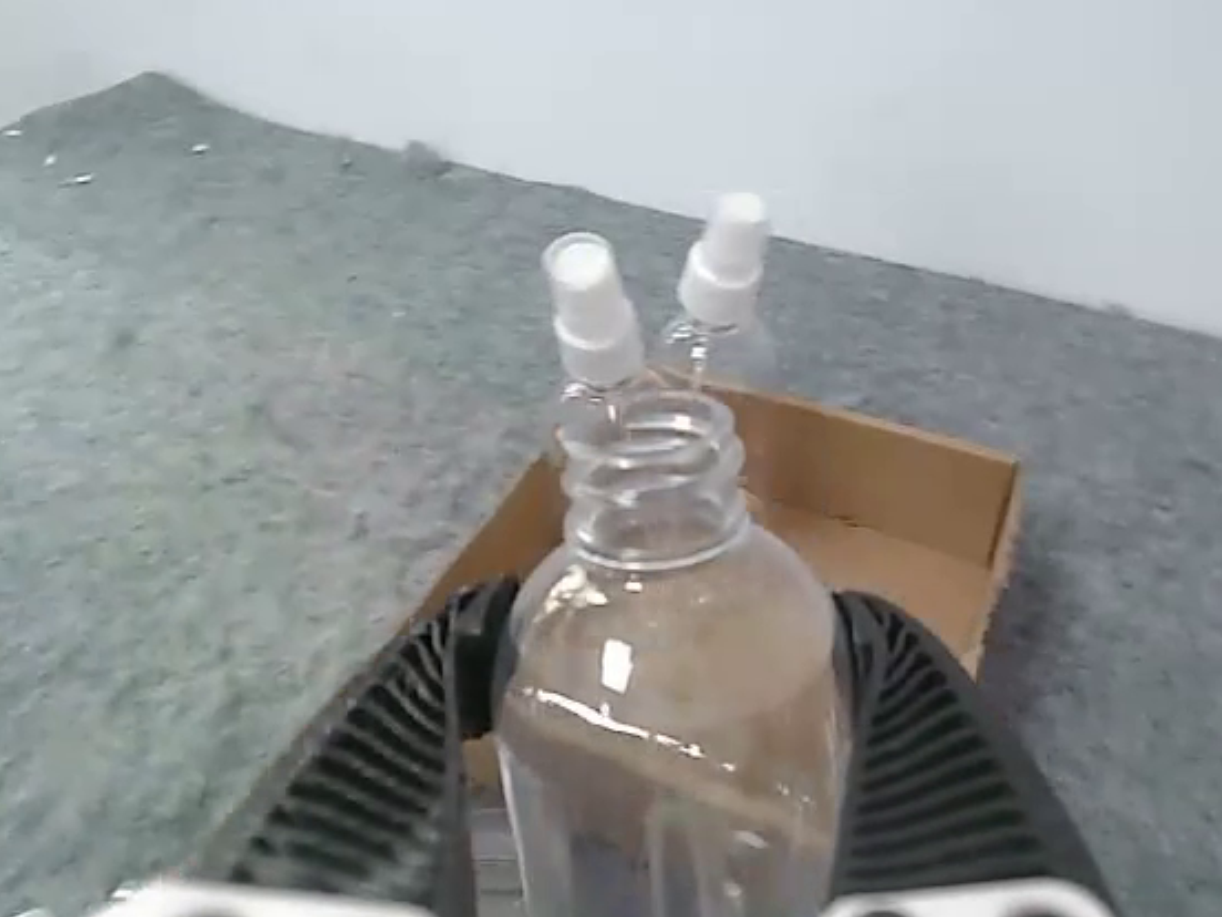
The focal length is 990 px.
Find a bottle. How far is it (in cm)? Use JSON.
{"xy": [676, 725], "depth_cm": 10.9}
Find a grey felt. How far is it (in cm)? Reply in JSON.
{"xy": [273, 359], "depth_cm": 47.7}
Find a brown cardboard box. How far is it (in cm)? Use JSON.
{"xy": [902, 514], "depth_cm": 36.0}
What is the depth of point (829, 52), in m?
0.466
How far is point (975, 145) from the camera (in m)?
0.455
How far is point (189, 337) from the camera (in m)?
0.490
